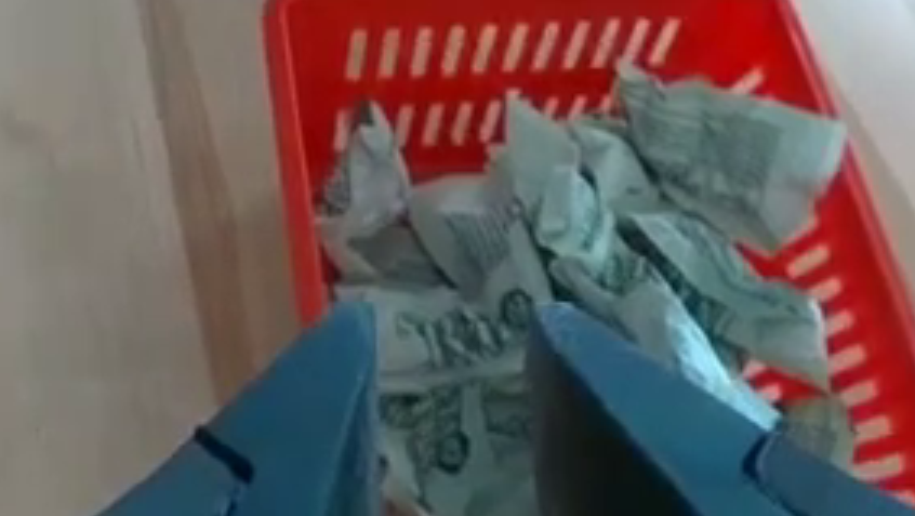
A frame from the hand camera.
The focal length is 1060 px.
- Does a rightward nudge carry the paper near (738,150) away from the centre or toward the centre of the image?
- away from the centre
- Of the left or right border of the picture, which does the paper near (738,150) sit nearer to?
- right
